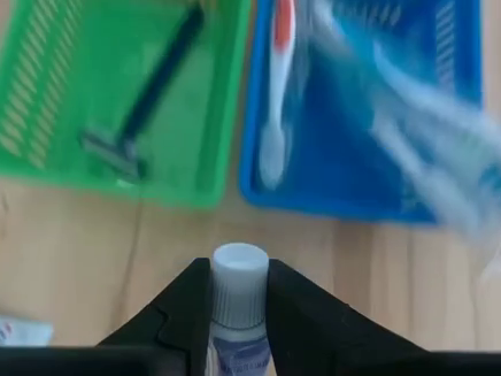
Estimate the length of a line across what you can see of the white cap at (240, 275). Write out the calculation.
Actual size ≈ 2.2 cm
Opposite edges: (240, 243), (240, 329)
Size in pixels = 329 − 243 = 86 px
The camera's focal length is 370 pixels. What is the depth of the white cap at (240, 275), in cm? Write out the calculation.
Distance = focal length × actual size ÷ size in pixels = 370 × 2.2 ÷ 86 = 9.5 cm
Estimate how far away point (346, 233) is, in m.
0.220
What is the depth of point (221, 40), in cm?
22.9
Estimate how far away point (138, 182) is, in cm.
21.4
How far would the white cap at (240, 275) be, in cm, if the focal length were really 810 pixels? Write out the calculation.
Distance = focal length × actual size ÷ size in pixels = 810 × 2.2 ÷ 86 = 20.7 cm
